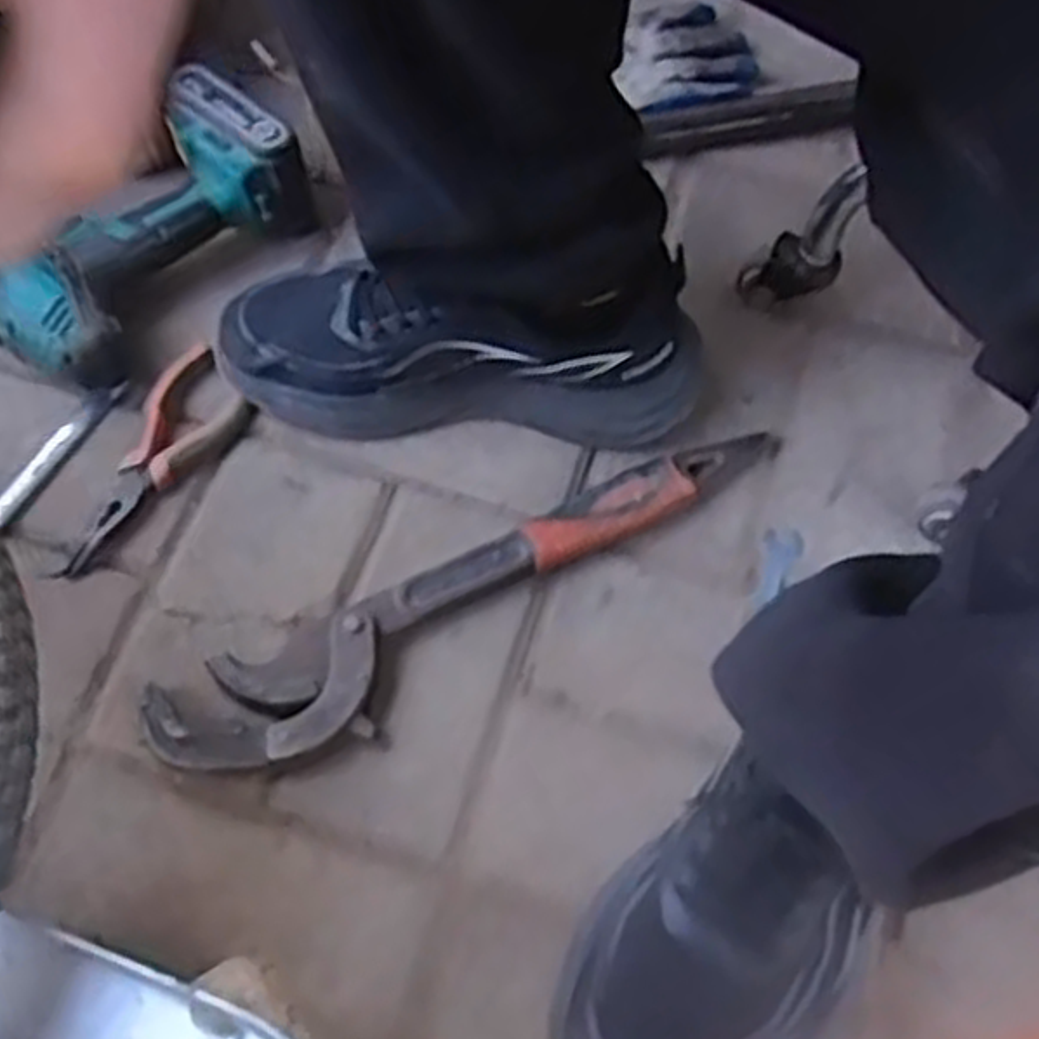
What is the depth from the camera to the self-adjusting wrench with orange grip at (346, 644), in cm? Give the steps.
Edges: (143, 732), (779, 446)
True size across the view ≈ 36.5 cm
Size in pixels = √((779 − 143)² + (732 − 446)²) = 697 px
Focal length ≈ 1230 px
Depth = focal length × true size ÷ size in pixels = 1230 × 36.5 ÷ 697 = 64.4 cm
